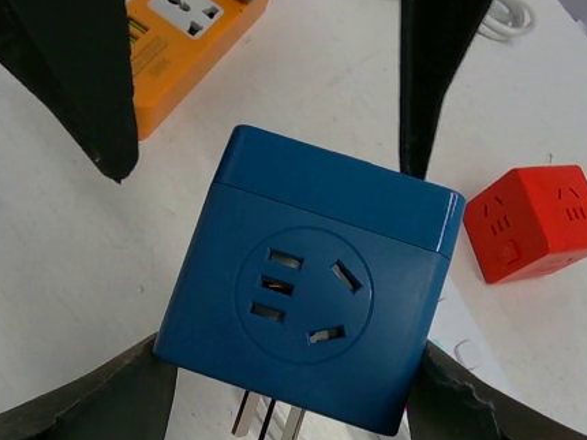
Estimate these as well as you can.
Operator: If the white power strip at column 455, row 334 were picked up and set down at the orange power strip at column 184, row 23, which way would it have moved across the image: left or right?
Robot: left
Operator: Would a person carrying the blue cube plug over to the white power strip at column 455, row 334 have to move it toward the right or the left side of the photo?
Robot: right
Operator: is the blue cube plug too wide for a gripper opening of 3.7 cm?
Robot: yes
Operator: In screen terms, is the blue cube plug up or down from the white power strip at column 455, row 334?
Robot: up
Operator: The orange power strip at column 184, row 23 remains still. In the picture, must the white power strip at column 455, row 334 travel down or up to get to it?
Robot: up
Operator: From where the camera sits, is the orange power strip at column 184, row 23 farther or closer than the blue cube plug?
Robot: farther
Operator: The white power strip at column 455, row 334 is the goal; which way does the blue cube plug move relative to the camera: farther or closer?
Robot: farther
